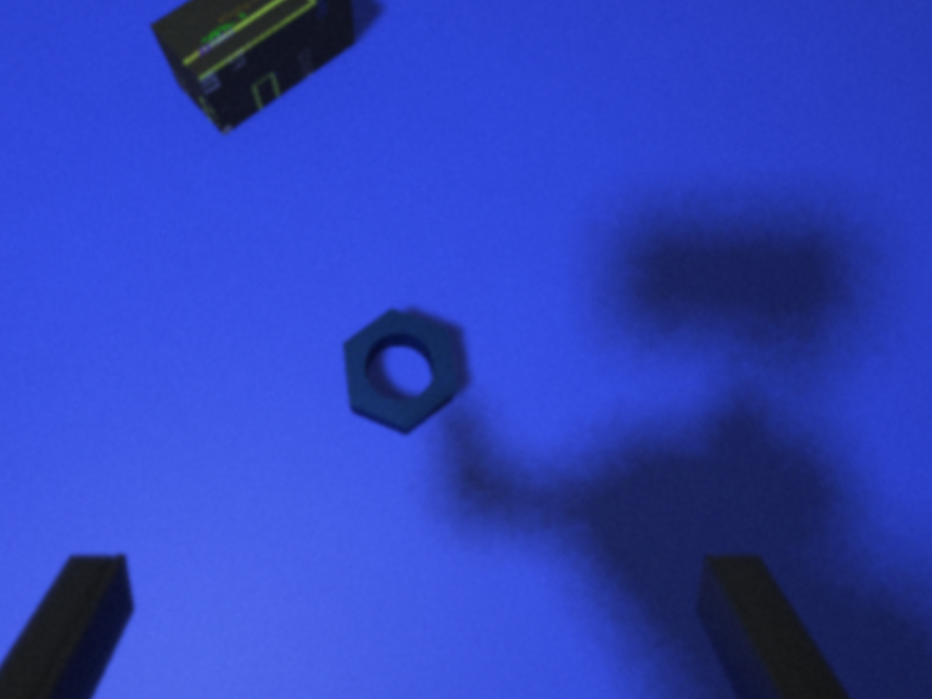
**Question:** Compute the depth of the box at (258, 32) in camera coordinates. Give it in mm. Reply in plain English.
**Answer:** The distance between the lens and the box is 279 mm.

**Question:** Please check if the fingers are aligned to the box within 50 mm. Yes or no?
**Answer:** no

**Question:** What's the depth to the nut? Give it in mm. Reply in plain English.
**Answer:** The depth at the nut is 268 mm.

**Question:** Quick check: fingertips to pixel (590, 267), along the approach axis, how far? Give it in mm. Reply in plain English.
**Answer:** Along the tool axis, pixel (590, 267) sits beyond the tool tip by 199 mm.

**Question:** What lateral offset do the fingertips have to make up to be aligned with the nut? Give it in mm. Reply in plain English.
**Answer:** Measured sideways from the fingers, the position of the nut is 2 mm left.

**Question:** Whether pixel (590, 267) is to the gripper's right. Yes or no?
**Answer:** yes

